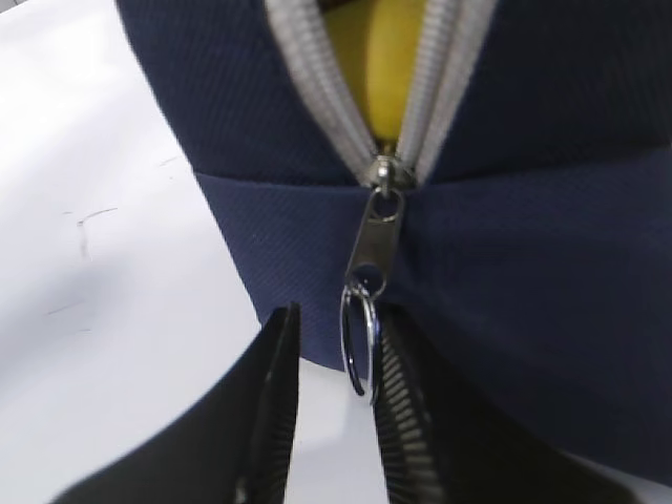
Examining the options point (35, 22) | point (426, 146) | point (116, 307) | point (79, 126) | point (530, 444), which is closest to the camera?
point (530, 444)

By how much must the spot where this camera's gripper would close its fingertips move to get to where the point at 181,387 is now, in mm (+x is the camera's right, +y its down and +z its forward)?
(-61, 36, 85)

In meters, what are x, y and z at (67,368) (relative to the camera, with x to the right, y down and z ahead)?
(-0.116, 0.058, 0.222)

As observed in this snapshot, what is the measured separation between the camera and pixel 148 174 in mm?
308

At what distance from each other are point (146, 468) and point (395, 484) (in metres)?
0.05

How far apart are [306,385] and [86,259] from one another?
14.4 centimetres

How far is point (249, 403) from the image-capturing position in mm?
78

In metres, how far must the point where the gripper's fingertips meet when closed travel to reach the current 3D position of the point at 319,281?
0.02

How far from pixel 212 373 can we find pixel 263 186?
0.12 meters

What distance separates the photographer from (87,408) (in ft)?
0.68

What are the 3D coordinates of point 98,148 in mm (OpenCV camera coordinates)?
(-157, -55, 340)

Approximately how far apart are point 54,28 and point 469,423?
592mm

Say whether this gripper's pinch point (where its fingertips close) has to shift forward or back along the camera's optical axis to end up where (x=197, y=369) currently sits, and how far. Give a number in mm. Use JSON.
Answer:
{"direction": "forward", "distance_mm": 89}

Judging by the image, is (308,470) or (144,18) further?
(308,470)

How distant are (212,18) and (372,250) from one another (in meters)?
0.05

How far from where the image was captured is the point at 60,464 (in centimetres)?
19.3

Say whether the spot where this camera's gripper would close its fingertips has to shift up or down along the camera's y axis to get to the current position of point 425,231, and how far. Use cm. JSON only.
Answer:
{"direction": "up", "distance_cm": 2.6}

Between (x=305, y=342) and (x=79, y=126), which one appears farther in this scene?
(x=79, y=126)

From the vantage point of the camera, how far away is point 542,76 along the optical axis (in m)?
0.08

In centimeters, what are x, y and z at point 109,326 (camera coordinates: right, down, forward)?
(-10.3, 4.2, 23.3)

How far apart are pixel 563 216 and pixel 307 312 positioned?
7.5 cm

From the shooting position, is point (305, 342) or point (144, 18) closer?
point (144, 18)

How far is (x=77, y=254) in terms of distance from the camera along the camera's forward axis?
270 millimetres

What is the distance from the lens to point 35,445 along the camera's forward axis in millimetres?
200

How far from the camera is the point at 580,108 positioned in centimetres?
8.3

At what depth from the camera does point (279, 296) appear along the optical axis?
0.489 feet

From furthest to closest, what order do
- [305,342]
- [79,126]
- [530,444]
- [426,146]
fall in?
[79,126], [305,342], [426,146], [530,444]
